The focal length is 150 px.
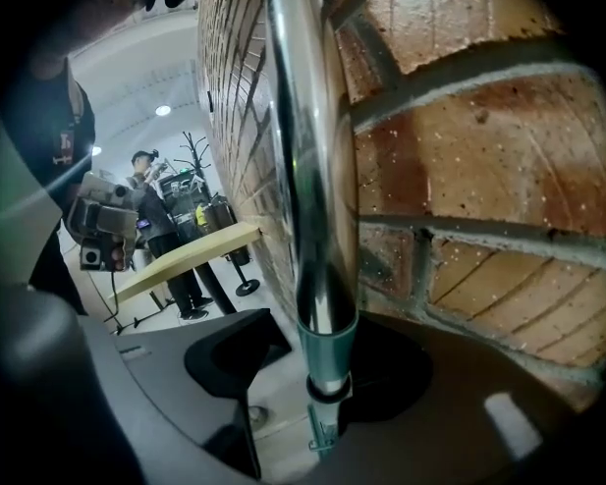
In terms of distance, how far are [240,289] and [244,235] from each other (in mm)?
1838

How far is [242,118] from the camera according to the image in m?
0.211

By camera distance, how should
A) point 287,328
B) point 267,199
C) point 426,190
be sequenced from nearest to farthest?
point 426,190, point 267,199, point 287,328

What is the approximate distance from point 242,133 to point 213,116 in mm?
671

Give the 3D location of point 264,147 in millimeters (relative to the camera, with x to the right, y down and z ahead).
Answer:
(-53, -130, 179)

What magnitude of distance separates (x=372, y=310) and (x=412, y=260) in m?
0.071

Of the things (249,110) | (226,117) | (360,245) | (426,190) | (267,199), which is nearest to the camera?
(426,190)

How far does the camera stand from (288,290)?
1.593 ft

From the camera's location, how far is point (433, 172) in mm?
45

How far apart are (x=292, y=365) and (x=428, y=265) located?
94.4cm

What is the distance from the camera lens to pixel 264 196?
0.271 meters

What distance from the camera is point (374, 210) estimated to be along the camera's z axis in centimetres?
8.1

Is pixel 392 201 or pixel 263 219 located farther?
pixel 263 219

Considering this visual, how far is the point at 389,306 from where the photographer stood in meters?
0.100

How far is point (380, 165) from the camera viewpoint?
6.6 centimetres

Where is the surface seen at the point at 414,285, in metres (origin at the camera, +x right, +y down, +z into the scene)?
(0.067, 0.026, 0.074)

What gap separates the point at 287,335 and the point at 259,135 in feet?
3.615

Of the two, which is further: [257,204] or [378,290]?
[257,204]

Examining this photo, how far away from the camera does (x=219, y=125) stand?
0.484 metres

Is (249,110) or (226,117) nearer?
(249,110)

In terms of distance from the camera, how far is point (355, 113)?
61 millimetres

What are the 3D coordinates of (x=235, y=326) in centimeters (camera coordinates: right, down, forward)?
(-3.5, 4.3, 6.7)

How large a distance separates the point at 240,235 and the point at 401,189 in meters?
0.479
